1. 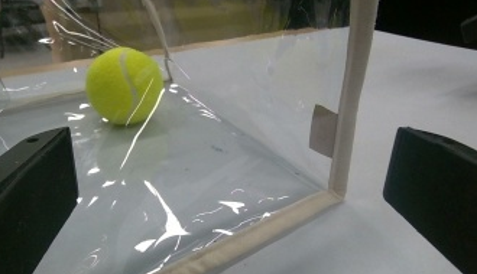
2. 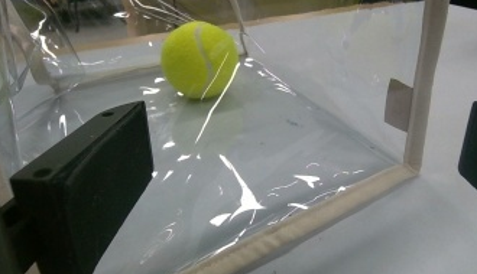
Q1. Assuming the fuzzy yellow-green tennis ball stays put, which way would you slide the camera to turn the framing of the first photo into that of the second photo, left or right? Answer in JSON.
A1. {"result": "left"}

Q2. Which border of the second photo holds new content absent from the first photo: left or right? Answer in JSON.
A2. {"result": "left"}

